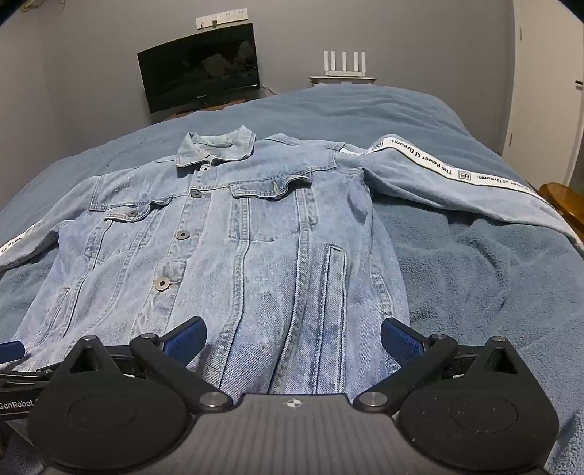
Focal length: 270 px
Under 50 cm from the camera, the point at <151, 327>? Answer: Yes.
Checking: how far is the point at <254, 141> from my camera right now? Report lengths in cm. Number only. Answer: 61.0
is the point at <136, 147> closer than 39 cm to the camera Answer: No.
